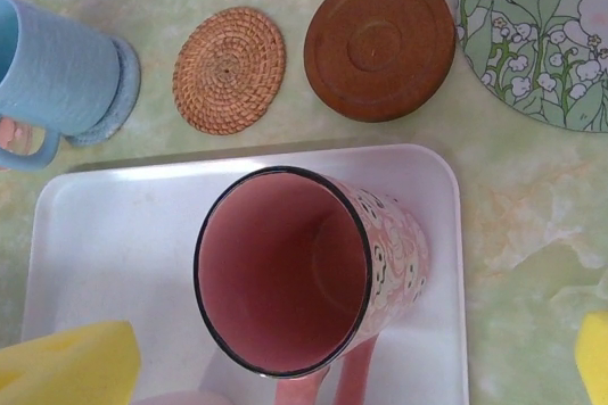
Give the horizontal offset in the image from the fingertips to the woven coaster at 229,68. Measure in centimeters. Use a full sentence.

The lateral offset of the woven coaster at 229,68 from the gripper fingertips is 9.8 cm to the left.

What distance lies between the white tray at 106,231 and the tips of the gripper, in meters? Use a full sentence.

The straight-line distance between the gripper tips and the white tray at 106,231 is 0.360 m.

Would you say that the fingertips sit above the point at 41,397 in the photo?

Yes.

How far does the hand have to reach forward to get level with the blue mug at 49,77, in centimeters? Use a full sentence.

The blue mug at 49,77 lies ahead of the gripper tips, along the gripper axis, by 27.0 cm.

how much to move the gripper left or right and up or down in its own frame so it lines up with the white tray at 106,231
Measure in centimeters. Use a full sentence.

To center the white tray at 106,231 on the tool axis, the gripper moves 21.2 cm to the left and 14.2 cm down.

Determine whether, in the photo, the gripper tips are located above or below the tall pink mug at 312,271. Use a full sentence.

In the photo, the gripper tips are below the tall pink mug at 312,271.

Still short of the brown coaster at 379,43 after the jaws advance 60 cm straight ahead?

No

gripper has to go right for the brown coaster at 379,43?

Yes

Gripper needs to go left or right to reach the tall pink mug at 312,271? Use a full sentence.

In this image, the tall pink mug at 312,271 sits on the gripper's left.

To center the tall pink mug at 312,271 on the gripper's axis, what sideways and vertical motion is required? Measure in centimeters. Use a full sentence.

In the end effector's frame, pointing the fingers straight at the tall pink mug at 312,271 calls for a shift of 2.6 cm to the left and 11.6 cm down.

